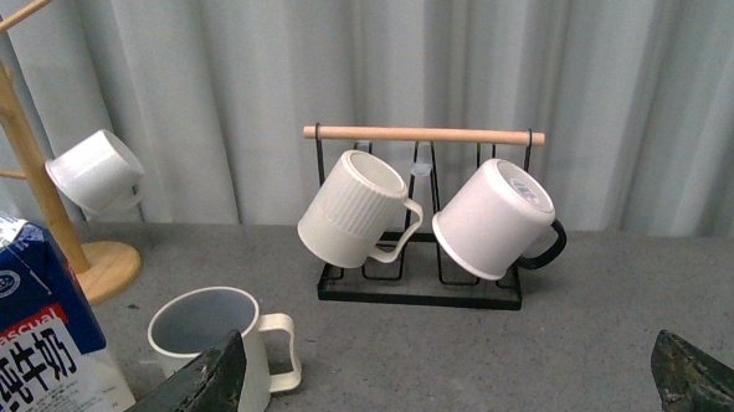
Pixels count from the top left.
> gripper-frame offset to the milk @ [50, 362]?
Approximately 22.9 cm left, 15.8 cm down and 15.0 cm forward.
